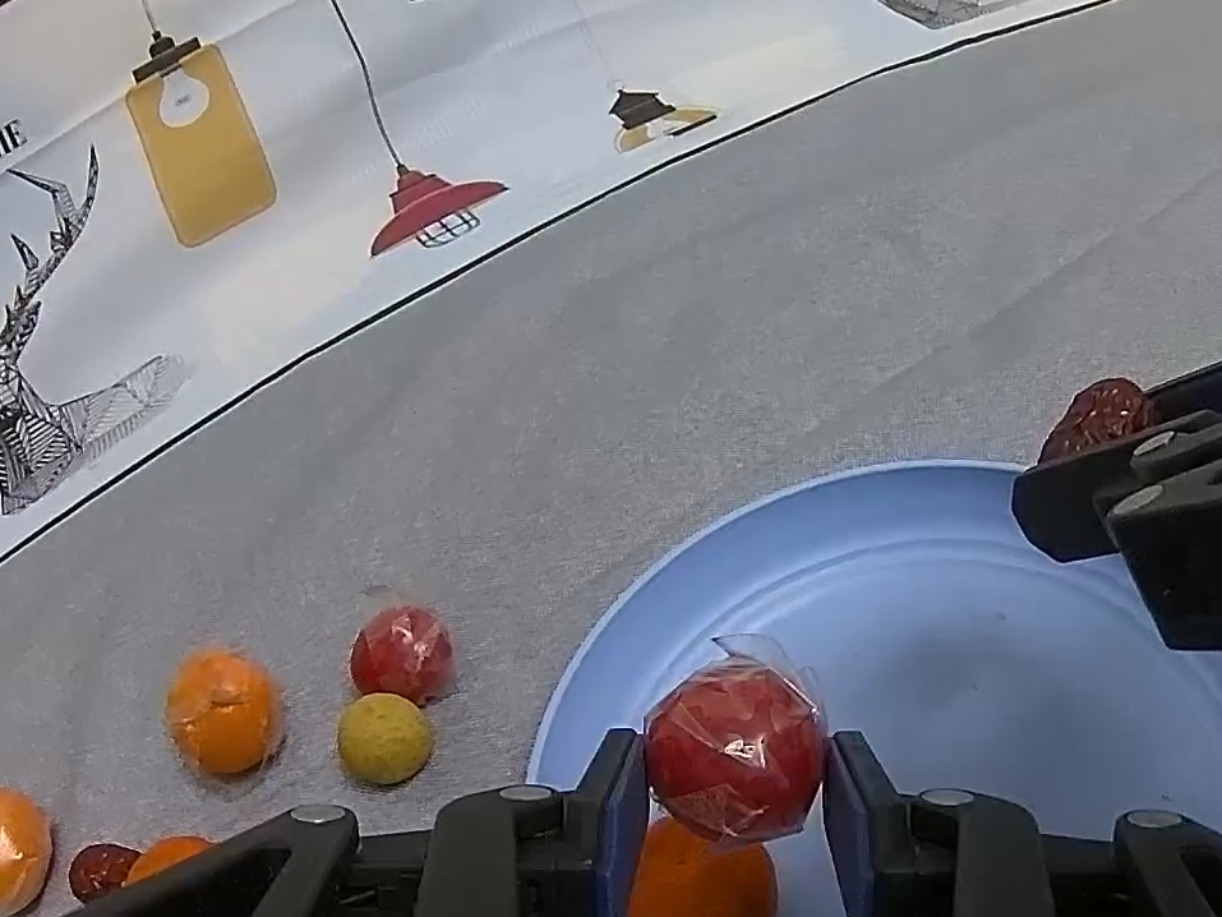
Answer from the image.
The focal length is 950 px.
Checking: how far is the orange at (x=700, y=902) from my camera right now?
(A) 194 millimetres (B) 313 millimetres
A
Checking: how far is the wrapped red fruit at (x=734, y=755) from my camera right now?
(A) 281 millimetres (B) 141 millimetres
B
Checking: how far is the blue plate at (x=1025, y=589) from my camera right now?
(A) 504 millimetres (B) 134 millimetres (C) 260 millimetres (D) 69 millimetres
C
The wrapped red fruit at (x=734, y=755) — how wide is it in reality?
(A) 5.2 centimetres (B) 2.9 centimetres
B
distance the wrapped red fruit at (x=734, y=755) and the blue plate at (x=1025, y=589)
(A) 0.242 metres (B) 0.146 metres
B
